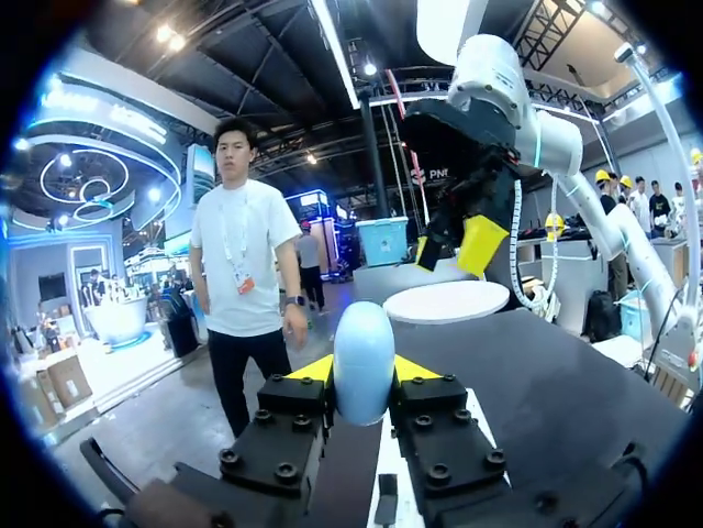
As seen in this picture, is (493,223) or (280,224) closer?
(493,223)

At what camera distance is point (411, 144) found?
0.654 ft

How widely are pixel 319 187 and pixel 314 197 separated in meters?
0.429

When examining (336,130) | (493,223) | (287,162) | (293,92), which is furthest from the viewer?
(287,162)

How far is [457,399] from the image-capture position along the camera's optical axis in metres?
0.060

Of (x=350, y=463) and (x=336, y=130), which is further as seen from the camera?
(x=336, y=130)

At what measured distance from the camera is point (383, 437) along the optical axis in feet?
0.893

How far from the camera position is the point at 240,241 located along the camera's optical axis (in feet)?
2.538

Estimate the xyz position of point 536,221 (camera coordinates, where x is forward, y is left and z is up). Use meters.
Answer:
(4.528, -4.393, 1.199)

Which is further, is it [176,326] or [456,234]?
[176,326]

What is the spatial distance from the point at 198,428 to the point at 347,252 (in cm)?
505.7

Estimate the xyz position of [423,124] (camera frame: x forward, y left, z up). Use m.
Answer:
(0.170, -0.054, 0.127)

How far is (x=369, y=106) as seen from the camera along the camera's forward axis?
2.646 meters

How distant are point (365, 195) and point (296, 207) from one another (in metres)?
1.852

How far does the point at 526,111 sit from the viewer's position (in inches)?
6.58

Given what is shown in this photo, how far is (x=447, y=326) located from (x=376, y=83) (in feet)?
10.920

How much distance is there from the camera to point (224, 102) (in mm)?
3120

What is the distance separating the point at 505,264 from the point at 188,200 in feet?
11.354

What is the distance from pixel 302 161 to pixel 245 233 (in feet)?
18.100

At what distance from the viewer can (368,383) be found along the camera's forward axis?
7.5cm

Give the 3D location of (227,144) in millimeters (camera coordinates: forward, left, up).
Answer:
(676, 508, 472)

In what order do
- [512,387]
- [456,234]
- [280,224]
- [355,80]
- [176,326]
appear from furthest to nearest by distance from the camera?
[355,80] → [176,326] → [280,224] → [512,387] → [456,234]

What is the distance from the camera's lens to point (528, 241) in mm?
2206
